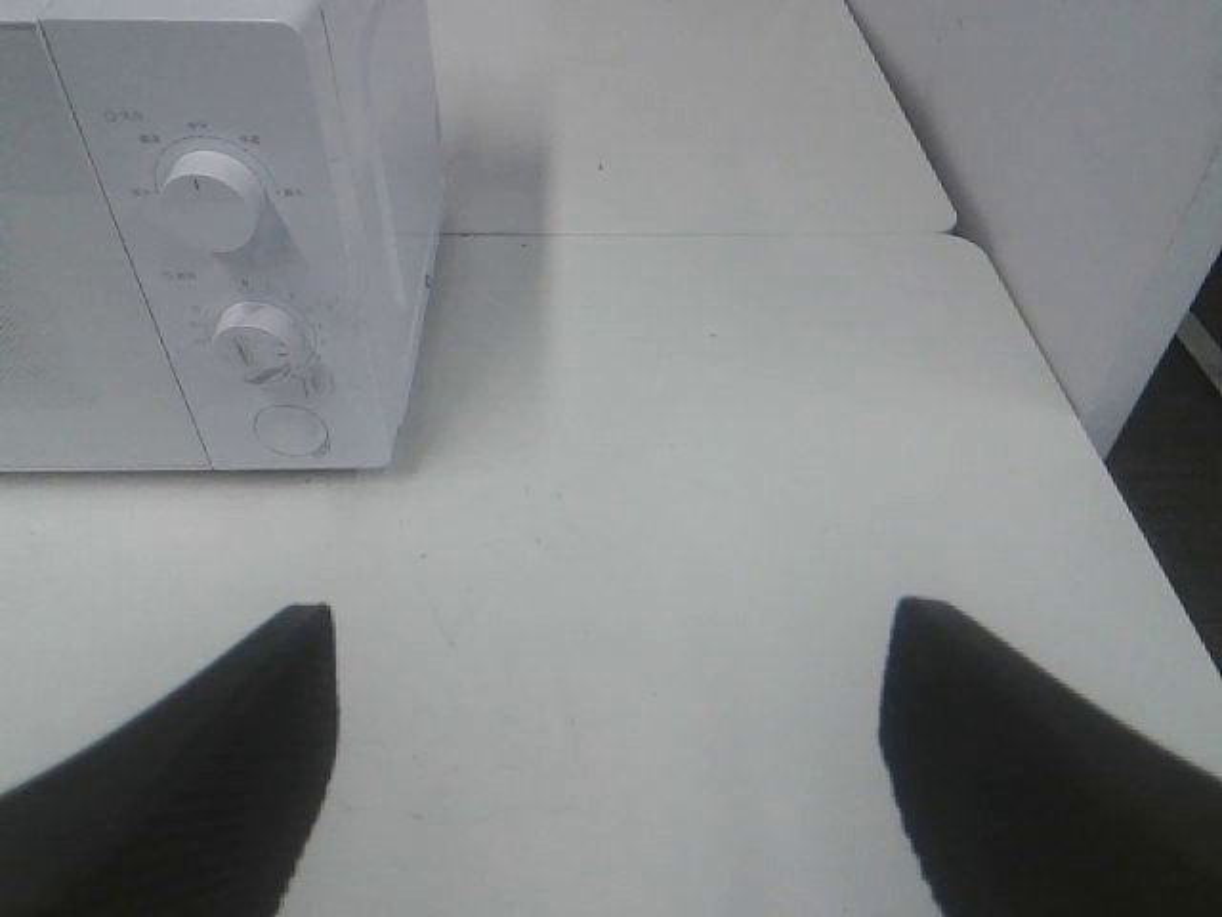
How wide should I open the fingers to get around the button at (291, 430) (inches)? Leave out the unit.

1.4

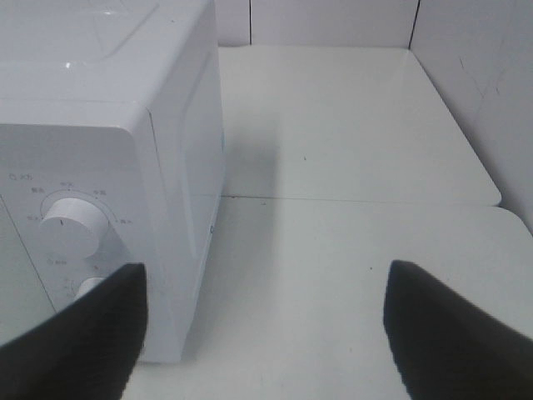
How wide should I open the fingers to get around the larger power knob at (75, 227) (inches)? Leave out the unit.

1.4

